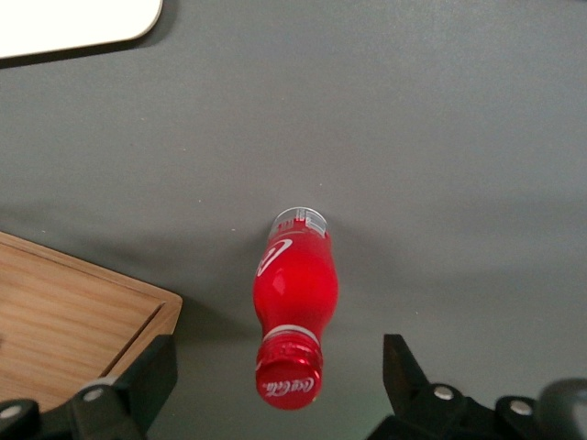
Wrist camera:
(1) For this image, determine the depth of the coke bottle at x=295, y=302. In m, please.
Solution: 0.181
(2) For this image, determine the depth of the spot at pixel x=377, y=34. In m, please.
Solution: 0.268
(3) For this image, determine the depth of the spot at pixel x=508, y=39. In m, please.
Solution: 0.269
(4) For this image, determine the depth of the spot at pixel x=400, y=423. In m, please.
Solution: 0.076
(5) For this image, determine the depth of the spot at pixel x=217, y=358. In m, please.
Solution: 0.352
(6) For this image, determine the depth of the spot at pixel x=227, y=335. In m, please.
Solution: 0.344
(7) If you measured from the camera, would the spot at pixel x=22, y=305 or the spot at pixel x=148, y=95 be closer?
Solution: spot at pixel x=22, y=305
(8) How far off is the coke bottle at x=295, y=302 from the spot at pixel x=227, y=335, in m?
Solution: 0.190
